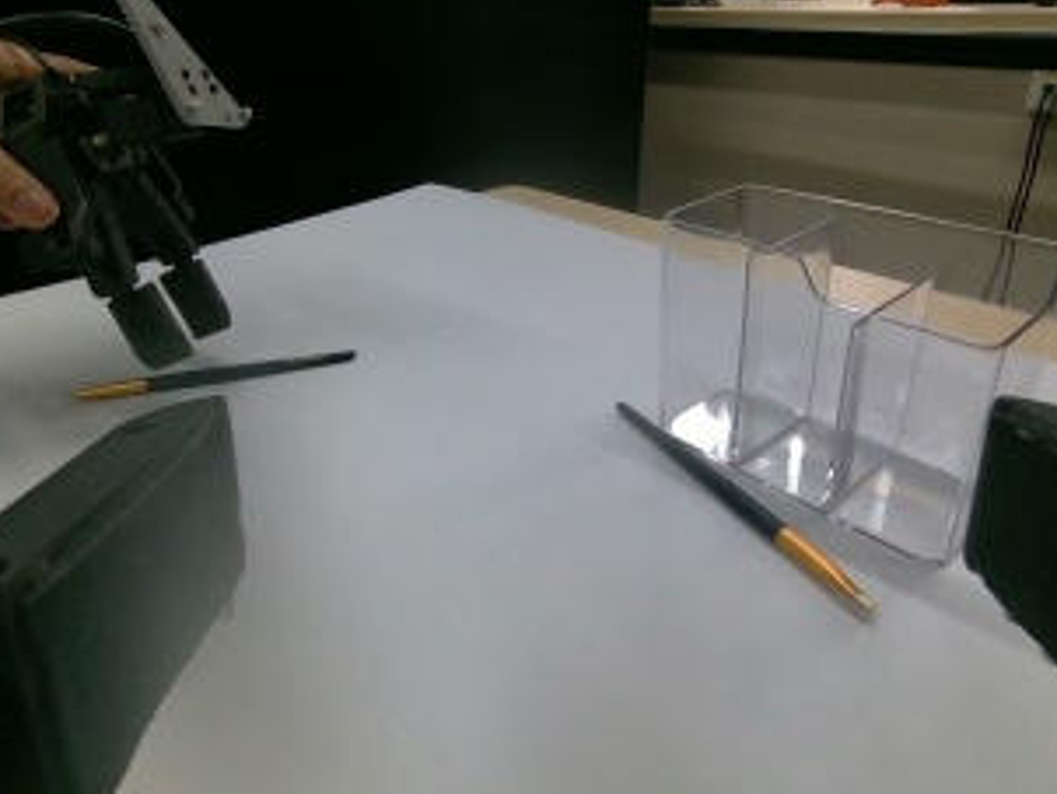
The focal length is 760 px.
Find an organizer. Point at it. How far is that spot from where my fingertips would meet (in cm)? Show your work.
Where the fingertips would meet: at (590, 416), depth: about 11.2 cm
Organizer: at (859, 316), depth: about 24.3 cm
Forward = object depth - fingertip depth = 24.3 - 11.2 = 13.1 cm
Right of the fingertips: about 9.6 cm
Down from the fingertips: about -2.4 cm
Distance = sqrt(forward^2 + right^2 + down^2) = sqrt(13.1^2 + 9.6^2 + (-2.4)^2) = 16.4 cm
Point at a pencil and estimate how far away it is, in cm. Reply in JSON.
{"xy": [747, 505], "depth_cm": 28.5}
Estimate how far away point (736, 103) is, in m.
1.64
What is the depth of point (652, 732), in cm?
21.0
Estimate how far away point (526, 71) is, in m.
1.21
